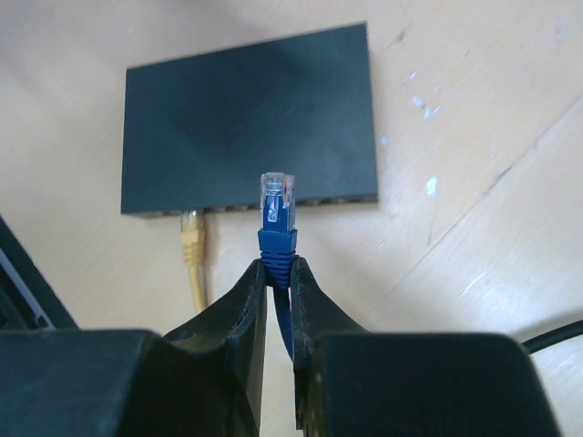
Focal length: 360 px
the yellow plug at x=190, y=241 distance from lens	8.9 inches.
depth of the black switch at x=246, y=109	8.4 inches.
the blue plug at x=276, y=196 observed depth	5.4 inches.
